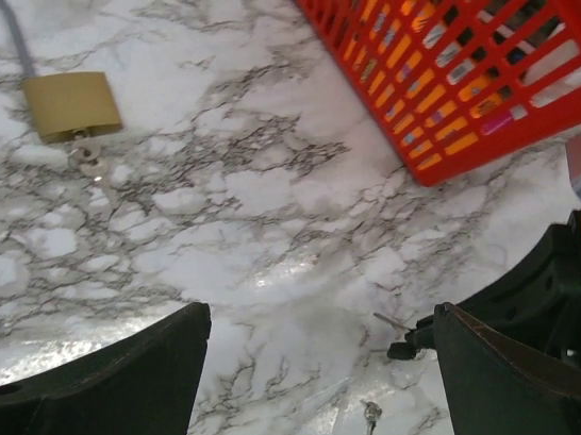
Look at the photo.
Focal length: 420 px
Prompt: how much further does the gripper need to advance to be level with the brass padlock
Give it in millimeters. Answer in a sentence.
Response: To be level with the brass padlock, the gripper must still advance 204 millimeters.

Prompt: Tell me whether the brass padlock is left or right of the end effector. Answer in a sentence.
Response: To reach the brass padlock, the hand has to go left.

Prompt: I want to know the distance between the gripper fingertips and the small key at [374, 412]. Give it in millimeters. Answer in a sentence.
Response: The gap from the gripper tips to the small key at [374, 412] is around 244 millimeters.

